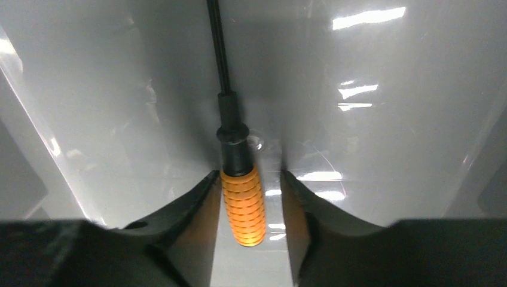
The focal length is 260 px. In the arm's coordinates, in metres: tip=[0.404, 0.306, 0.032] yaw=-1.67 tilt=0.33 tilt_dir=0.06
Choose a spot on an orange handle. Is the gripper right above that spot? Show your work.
Orange handle: at (243, 198)
Going straight down, the gripper lands at: (251, 176)
Offset right in the picture: about -0.003 m
Offset up in the picture: about -0.003 m
Picture right, in the arm's axes = (cos(yaw), sin(yaw)) = (cos(-1.67), sin(-1.67)) = (-0.099, -0.995)
Picture up, in the arm's axes = (-sin(yaw), cos(yaw)) = (0.995, -0.099)
Move = offset right * picture right + offset up * picture up = -0.003 * (-0.099, -0.995) + (-0.003) * (0.995, -0.099) = (-0.003, 0.003) m
Goal = tip + move = (0.404, 0.306) + (-0.003, 0.003) = (0.401, 0.309) m
Length of the move = sqrt((-0.003)^2 + 0.003^2) = 0.004 m
Lined up (within 0.02 m)? 0.004 < 0.02, so yes
